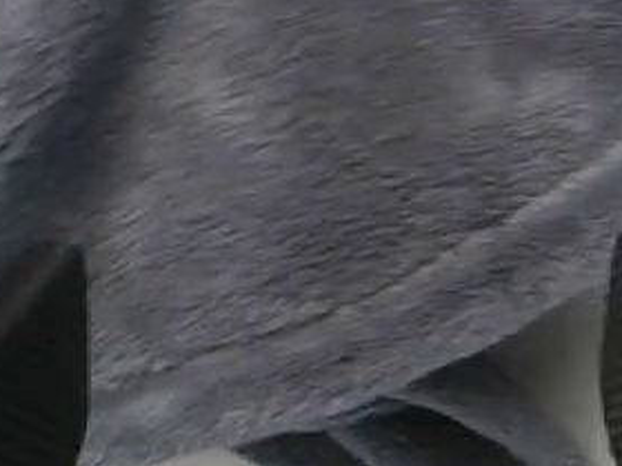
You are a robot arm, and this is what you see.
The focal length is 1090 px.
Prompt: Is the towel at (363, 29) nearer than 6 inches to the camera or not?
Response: no

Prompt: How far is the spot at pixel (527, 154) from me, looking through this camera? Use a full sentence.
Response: The spot at pixel (527, 154) sits 8.0 inches from the camera.

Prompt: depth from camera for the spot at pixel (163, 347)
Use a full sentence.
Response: The distance from the camera to the spot at pixel (163, 347) is 8.5 inches.

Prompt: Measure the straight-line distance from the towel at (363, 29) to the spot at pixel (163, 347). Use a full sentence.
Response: Measured point to point, the towel at (363, 29) and the spot at pixel (163, 347) are 2.8 inches apart.

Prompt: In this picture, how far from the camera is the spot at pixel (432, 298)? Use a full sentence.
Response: Along the camera's viewing axis, the spot at pixel (432, 298) is 8.1 inches out.

